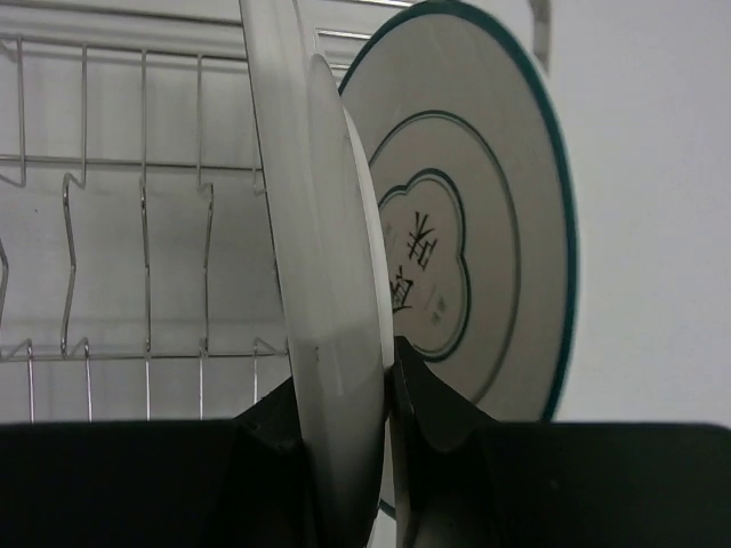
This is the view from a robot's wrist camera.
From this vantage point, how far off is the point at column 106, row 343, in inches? I'd estimate 11 inches.
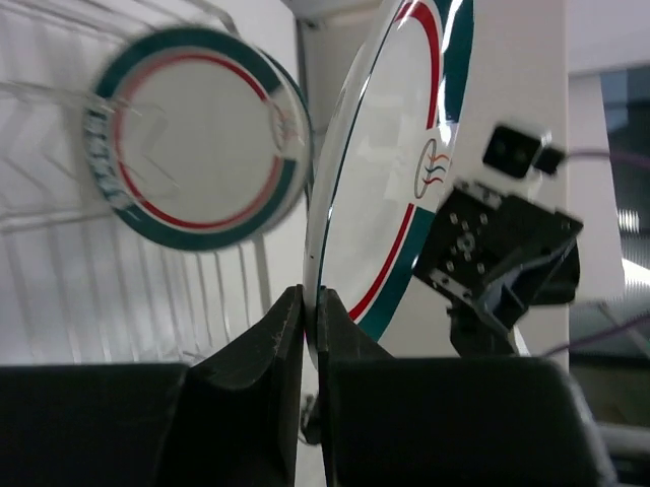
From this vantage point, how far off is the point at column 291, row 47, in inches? I'd estimate 32 inches.
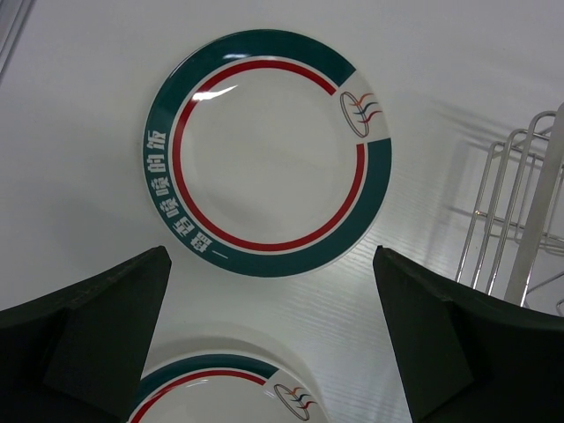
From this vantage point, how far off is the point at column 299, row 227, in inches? I'd estimate 12 inches.
